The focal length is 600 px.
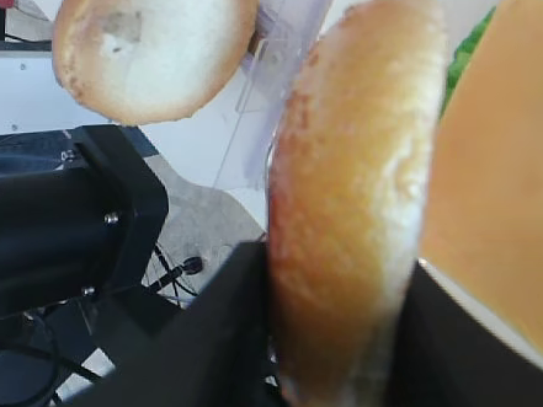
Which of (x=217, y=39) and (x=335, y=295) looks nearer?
(x=335, y=295)

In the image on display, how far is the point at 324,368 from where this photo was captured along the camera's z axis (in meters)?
0.101

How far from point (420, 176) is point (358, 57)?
0.88 inches

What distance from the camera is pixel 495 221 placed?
173mm

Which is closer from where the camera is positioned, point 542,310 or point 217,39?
point 542,310

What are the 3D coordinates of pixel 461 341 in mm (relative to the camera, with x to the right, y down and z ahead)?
(26, 19, 81)

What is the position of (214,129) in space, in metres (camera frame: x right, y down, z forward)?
(-0.034, -0.045, 0.365)

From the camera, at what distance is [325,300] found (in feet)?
0.309

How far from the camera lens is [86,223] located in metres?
0.436

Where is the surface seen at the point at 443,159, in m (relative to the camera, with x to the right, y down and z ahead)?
(0.054, -0.014, 0.184)

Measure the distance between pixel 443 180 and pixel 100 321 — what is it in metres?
0.376

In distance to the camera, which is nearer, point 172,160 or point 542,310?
point 542,310

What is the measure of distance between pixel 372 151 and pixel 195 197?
7.157 ft

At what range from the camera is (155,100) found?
0.298 meters

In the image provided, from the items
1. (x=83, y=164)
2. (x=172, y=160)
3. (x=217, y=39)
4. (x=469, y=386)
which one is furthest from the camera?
(x=83, y=164)

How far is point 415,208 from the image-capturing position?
0.285 feet

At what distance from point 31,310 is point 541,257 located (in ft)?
1.317

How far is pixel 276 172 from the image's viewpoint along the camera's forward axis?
103 mm

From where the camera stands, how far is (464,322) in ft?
0.283

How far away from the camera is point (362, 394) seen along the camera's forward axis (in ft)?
0.335

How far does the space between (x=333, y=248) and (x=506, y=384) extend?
1.21 inches

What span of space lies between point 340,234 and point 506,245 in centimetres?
10.1

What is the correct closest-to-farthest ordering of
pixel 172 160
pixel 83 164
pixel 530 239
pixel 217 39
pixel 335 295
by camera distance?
pixel 335 295, pixel 530 239, pixel 217 39, pixel 172 160, pixel 83 164
